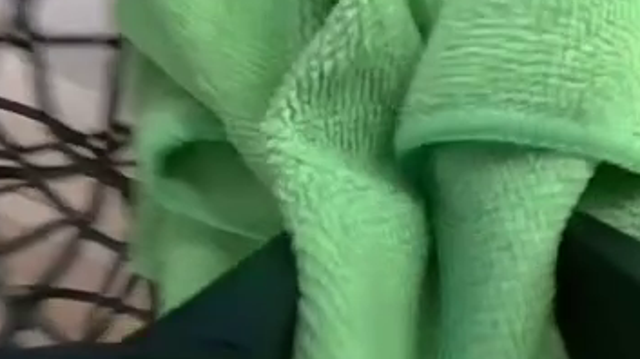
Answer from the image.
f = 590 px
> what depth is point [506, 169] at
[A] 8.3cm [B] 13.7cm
A
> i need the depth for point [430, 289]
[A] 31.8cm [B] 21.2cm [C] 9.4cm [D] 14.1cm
C
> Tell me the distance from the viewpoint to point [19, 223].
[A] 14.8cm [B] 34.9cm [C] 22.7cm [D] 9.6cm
C
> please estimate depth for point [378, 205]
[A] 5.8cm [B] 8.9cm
B
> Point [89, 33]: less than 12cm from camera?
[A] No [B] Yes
A
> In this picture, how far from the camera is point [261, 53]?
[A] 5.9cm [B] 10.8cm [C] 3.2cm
B
